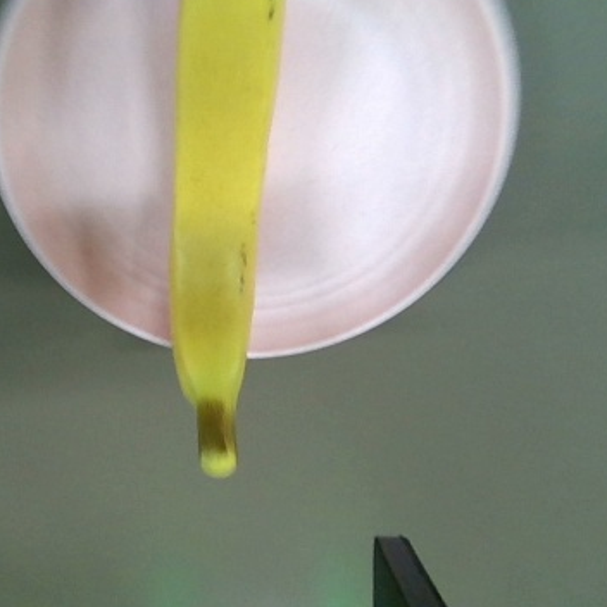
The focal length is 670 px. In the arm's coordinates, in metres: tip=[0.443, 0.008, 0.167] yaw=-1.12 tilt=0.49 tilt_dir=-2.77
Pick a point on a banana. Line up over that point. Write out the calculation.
Banana: at (225, 185)
Where the gripper would land: (202, 280)
Offset right in the picture ≈ 0.009 m
Offset up in the picture ≈ 0.039 m
Picture right, in the arm's axes = (cos(yaw), sin(yaw)) = (cos(-1.12), sin(-1.12)) = (0.436, -0.900)
Picture up, in the arm's axes = (-sin(yaw), cos(yaw)) = (0.900, 0.436)
Move = offset right × picture right + offset up × picture up = 0.009 × (0.436, -0.900) + 0.039 × (0.900, 0.436) = (0.039, 0.009) m
Goal = tip + move = (0.443, 0.008) + (0.039, 0.009) = (0.482, 0.017) m
Distance to move = √(0.039² + 0.009²) = 0.040 m
Lined up before the move (within 0.02 m)? 0.040 ≥ 0.02, so no
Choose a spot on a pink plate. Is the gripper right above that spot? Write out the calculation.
Pink plate: at (390, 152)
Where the gripper would land: (202, 280)
Offset right in the picture ≈ 0.075 m
Offset up in the picture ≈ 0.040 m
Picture right, in the arm's axes = (cos(yaw), sin(yaw)) = (cos(-1.12), sin(-1.12)) = (0.436, -0.900)
Picture up, in the arm's axes = (-sin(yaw), cos(yaw)) = (0.900, 0.436)
Move = offset right × picture right + offset up × picture up = 0.075 × (0.436, -0.900) + 0.040 × (0.900, 0.436) = (0.069, -0.050) m
Goal = tip + move = (0.443, 0.008) + (0.069, -0.050) = (0.512, -0.042) m
Distance to move = √(0.069² + (-0.050)²) = 0.085 m
Lined up (within 0.02 m)? 0.085 ≥ 0.02, so no
